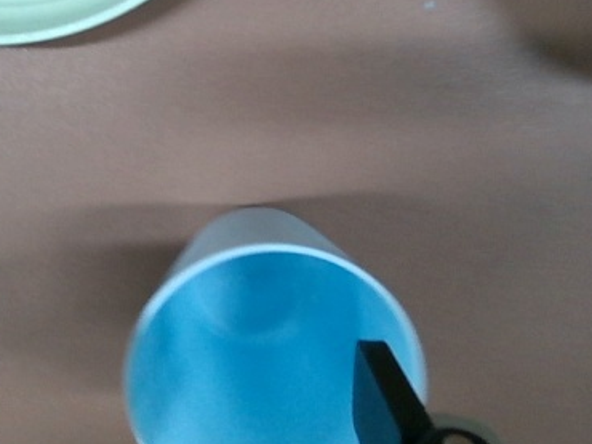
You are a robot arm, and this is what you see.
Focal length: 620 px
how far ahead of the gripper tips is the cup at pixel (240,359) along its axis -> About 6.5 cm
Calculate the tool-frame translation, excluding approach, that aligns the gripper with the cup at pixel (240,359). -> 2.1 cm right and 2.6 cm down
